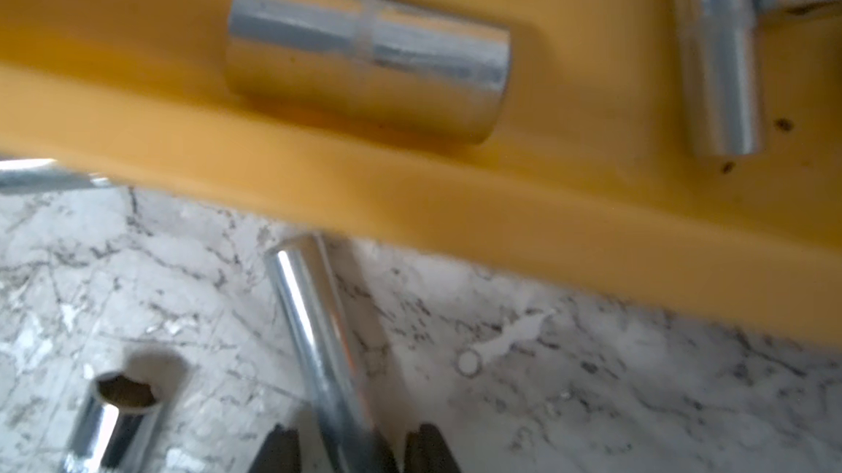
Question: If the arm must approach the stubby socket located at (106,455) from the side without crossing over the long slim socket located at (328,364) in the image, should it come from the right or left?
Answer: left

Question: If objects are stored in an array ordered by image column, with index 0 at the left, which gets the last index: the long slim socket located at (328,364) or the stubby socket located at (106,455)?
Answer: the long slim socket

